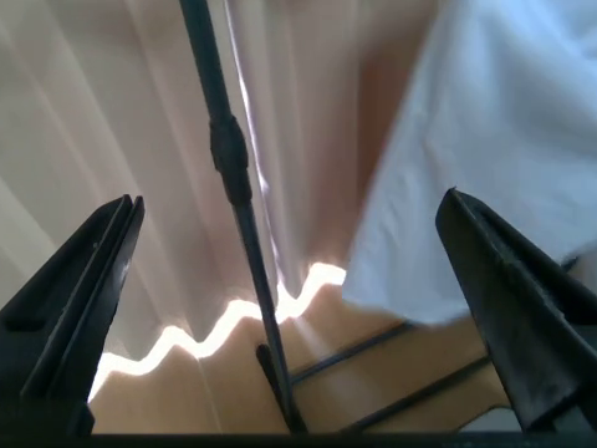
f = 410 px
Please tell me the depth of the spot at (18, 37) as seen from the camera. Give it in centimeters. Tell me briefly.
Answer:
The spot at (18, 37) lies at roughly 43.8 cm from the camera.
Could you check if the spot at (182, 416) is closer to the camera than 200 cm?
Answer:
Yes
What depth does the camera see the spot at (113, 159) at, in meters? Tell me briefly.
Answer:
In camera coordinates, the spot at (113, 159) has a depth of 0.601 m.
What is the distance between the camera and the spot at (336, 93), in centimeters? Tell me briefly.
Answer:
From the lens, the spot at (336, 93) is about 70.2 cm away.
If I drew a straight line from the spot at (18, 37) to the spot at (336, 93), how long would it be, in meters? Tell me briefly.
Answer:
A string stretched from the spot at (18, 37) to the spot at (336, 93) would measure 0.470 m.
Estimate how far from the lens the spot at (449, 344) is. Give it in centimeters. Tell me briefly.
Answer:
The camera sees the spot at (449, 344) at a depth of 107.9 cm.
